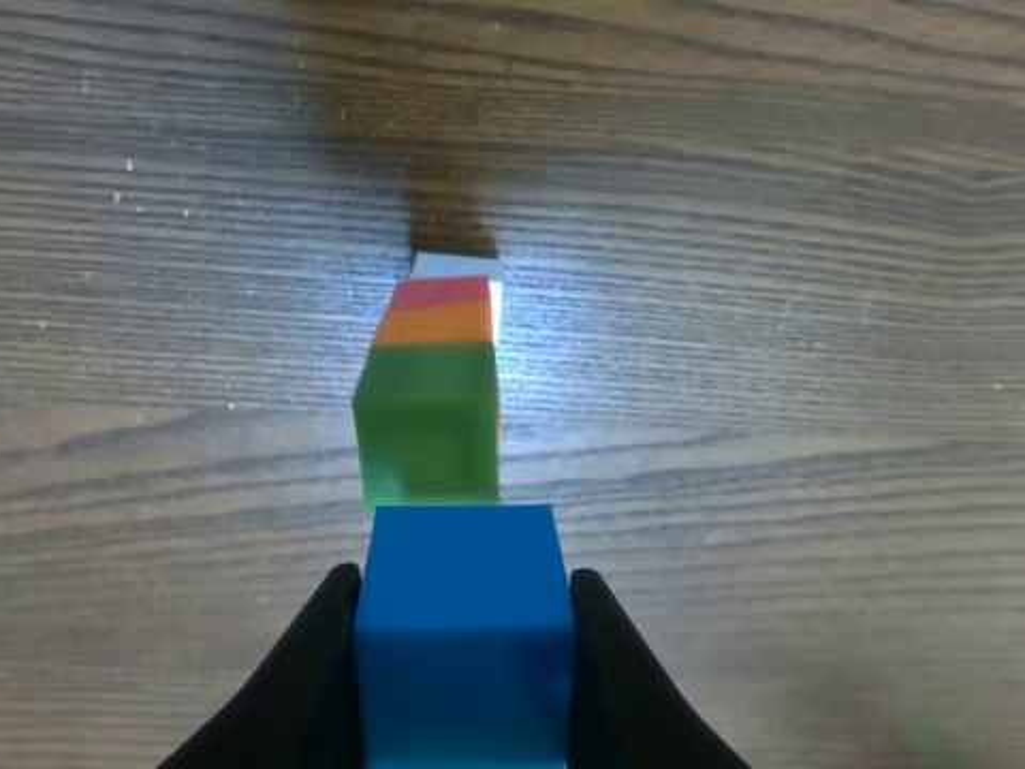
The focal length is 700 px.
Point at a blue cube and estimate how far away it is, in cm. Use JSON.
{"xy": [466, 607], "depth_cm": 8.2}
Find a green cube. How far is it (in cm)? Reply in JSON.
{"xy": [428, 383], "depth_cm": 13.3}
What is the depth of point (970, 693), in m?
0.30
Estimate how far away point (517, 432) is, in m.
0.24
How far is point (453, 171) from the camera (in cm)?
20.7
